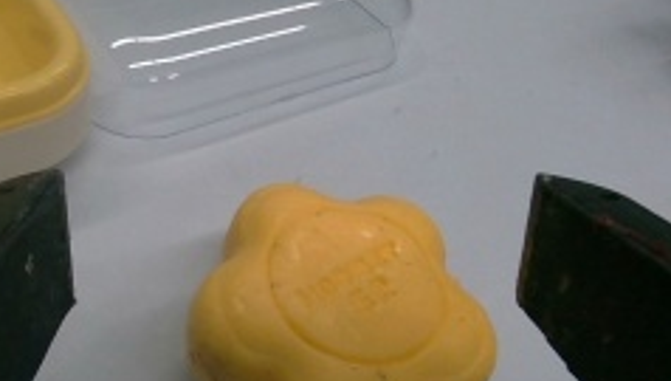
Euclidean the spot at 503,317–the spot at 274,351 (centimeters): 11.8
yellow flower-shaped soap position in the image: 342,331
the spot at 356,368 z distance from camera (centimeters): 15.2
